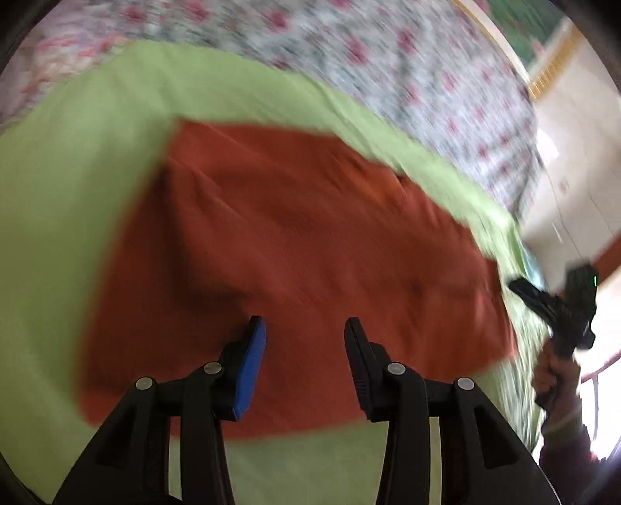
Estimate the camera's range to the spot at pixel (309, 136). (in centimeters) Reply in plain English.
Looks like 26cm.
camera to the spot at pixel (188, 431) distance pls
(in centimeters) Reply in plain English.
It's roughly 5cm from the lens.
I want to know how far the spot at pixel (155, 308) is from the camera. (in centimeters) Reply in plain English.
Roughly 13cm from the viewpoint.
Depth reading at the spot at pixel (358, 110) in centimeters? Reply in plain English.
Estimated at 36cm.
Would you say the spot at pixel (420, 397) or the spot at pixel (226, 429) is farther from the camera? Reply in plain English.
It would be the spot at pixel (226, 429).
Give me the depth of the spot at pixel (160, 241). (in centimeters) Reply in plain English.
Maybe 15cm.
